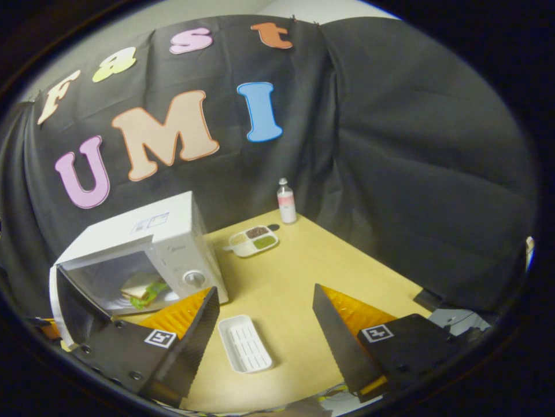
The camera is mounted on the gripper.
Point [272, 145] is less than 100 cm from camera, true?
yes
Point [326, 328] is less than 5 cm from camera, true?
no
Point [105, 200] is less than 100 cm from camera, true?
yes
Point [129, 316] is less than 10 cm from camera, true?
no
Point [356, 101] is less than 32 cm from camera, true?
no
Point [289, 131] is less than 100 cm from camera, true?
yes
